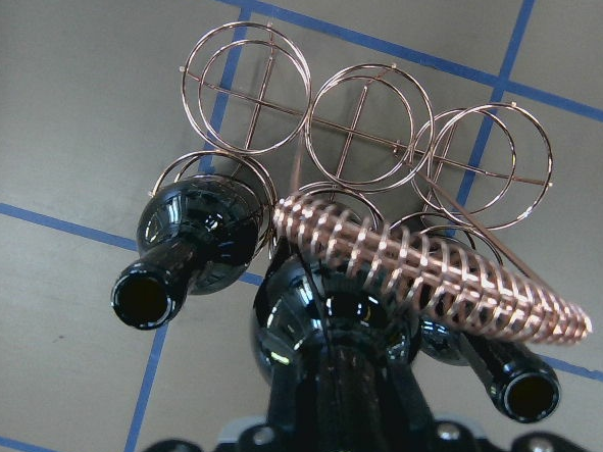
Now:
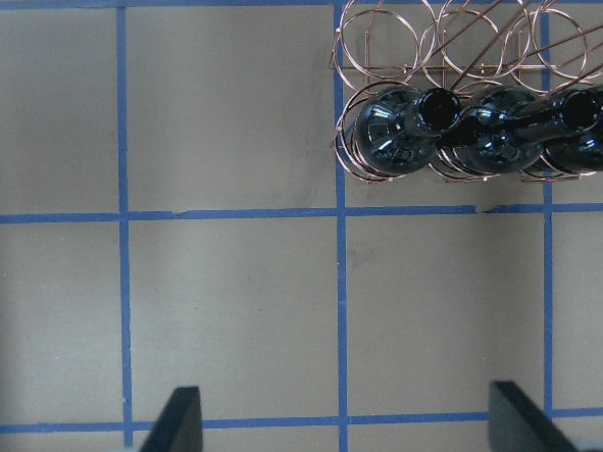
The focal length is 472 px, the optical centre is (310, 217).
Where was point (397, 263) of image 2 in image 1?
[229, 334]
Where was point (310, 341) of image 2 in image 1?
[108, 385]
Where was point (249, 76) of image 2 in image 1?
[113, 64]
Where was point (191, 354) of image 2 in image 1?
out of view
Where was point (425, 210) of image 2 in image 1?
hidden
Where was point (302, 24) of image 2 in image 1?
[195, 21]
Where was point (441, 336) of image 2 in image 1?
hidden
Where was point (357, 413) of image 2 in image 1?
out of view
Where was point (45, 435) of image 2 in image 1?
out of view
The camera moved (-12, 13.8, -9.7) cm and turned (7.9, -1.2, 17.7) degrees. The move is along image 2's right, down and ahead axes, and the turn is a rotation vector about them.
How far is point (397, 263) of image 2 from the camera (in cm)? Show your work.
Match in image 1: (229, 334)
Lens distortion: small
Without the rotation = (229, 334) rotated by (-7.9, 1.2, -17.7) degrees = (287, 423)
Parallax in y = 423 − 263 = 160 px
Pixels from centre = 423 − 217 = 206 px
Depth = (focal length × move down − pixels from centre × move ahead) ÷ parallax = (472 × 13.8 − 206 × (-9.7)) ÷ 160 = (6513.6 − (-1998.2)) ÷ 160 = 8511.8 ÷ 160 = 53.2 cm
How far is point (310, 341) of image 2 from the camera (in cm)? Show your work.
Match in image 1: (108, 385)
Lens distortion: small
Without the rotation = (108, 385) rotated by (-7.9, 1.2, -17.7) degrees = (180, 517)
Parallax in y = 517 − 341 = 176 px
Pixels from centre = 517 − 217 = 300 px
Depth = (focal length × move down − pixels from centre × move ahead) ÷ parallax = (472 × 13.8 − 300 × (-9.7)) ÷ 176 = (6513.6 − (-2910)) ÷ 176 = 9423.6 ÷ 176 = 53.5 cm
